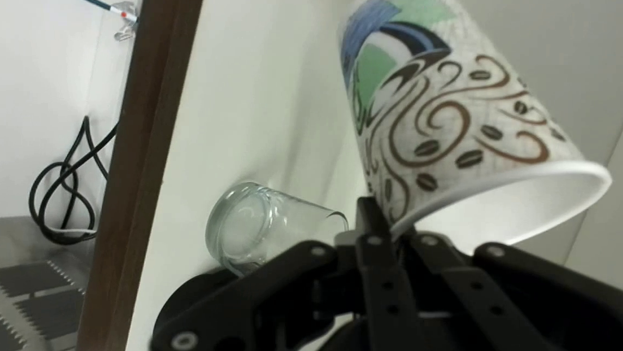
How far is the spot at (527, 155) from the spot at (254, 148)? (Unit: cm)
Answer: 22.5 cm
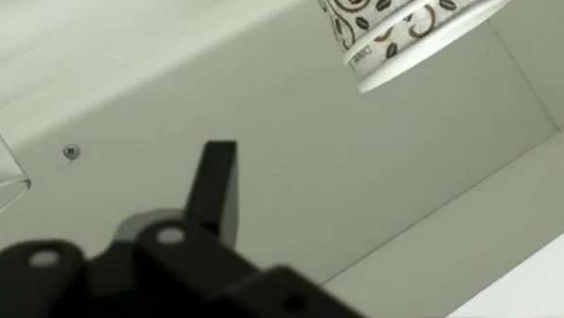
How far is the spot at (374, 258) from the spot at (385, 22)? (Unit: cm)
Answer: 30.2 cm
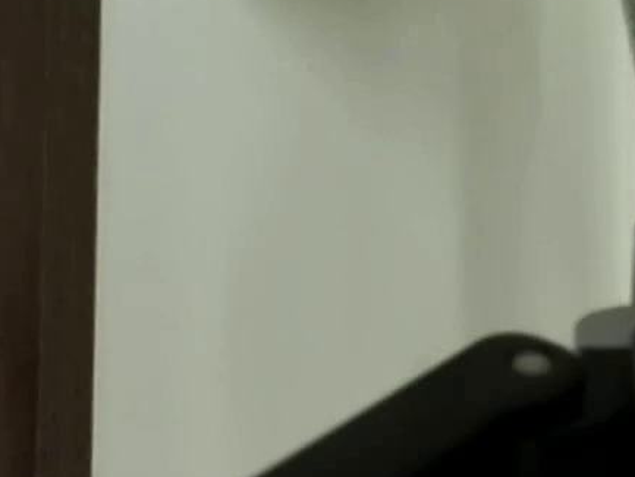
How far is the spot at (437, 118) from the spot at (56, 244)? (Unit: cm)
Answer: 15.1 cm
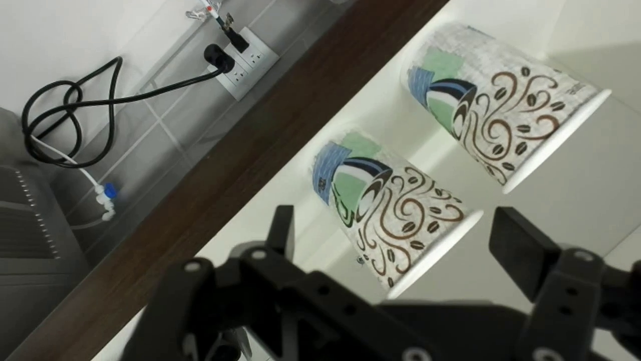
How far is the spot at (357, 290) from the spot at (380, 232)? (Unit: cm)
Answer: 32.8 cm
